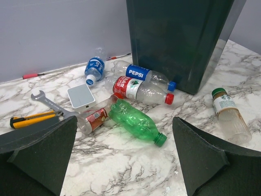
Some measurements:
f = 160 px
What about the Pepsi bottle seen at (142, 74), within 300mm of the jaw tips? No.
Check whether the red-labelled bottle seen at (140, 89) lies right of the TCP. Yes.
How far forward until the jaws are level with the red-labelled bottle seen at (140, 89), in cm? 25cm.
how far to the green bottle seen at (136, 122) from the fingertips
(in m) 0.24m.
